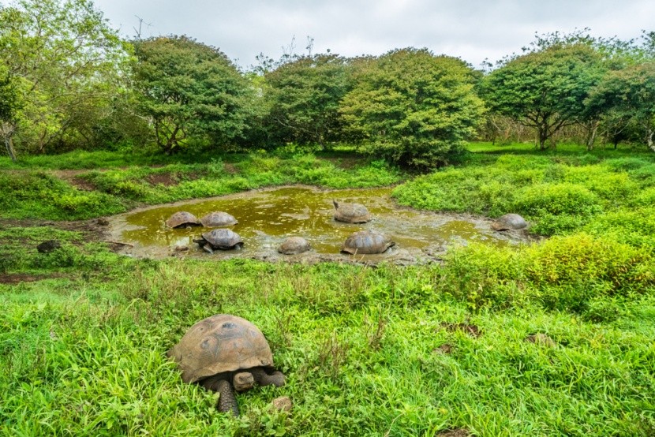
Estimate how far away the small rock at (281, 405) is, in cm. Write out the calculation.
Edge pixels: (271, 403), (292, 403)
True span ~ 19.3 cm
Apparent span = 292 - 271 = 21 px
Focal length ~ 340 px
Depth = focal length * true span / apparent span = 340 * 19.3 / 21 = 312.5 cm
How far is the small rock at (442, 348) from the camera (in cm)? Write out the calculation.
Edge pixels: (434, 349), (452, 348)
True span ~ 21.3 cm
Apparent span = sqrt((452 - 434)**2 + (349 - 348)**2) = 18 px
Depth = focal length * true span / apparent span = 340 * 21.3 / 18 = 402.3 cm
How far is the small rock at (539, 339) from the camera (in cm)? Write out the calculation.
Edge pixels: (526, 336), (557, 345)
True span ~ 36.4 cm
Apparent span = sqrt((557 - 526)**2 + (345 - 336)**2) = 32 px
Depth = focal length * true span / apparent span = 340 * 36.4 / 32 = 386.8 cm
